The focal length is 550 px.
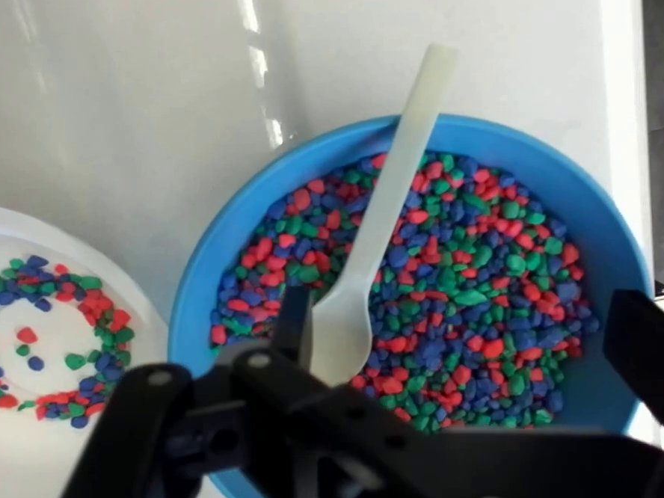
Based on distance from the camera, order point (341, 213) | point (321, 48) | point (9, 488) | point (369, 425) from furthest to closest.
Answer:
1. point (9, 488)
2. point (321, 48)
3. point (341, 213)
4. point (369, 425)

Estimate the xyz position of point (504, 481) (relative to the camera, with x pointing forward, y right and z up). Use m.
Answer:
(0.076, 0.024, -0.033)

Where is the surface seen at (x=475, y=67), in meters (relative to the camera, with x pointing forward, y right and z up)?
(0.234, 0.062, 0.078)

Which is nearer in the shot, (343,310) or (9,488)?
(343,310)

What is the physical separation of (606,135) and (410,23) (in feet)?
0.332

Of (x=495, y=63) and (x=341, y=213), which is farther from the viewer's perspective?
(x=495, y=63)

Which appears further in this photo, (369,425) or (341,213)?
(341,213)

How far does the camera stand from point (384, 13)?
0.228 metres

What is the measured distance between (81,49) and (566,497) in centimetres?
23.4

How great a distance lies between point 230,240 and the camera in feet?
0.654

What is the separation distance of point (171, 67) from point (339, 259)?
10.7 cm

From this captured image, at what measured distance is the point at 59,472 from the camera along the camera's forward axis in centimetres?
26.8

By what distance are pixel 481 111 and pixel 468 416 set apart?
132 millimetres

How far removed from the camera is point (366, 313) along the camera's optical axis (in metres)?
0.216

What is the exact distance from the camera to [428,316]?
22.5cm

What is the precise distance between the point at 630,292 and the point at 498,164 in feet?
0.233

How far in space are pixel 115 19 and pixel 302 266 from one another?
0.411ft

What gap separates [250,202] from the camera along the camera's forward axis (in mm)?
189

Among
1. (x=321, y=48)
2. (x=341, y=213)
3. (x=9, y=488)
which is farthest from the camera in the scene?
(x=9, y=488)

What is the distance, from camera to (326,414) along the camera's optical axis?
3.55 inches

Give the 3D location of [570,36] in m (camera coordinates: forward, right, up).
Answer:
(0.232, 0.102, 0.091)

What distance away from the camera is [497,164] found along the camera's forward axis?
0.200 metres

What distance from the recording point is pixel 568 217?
0.661 ft
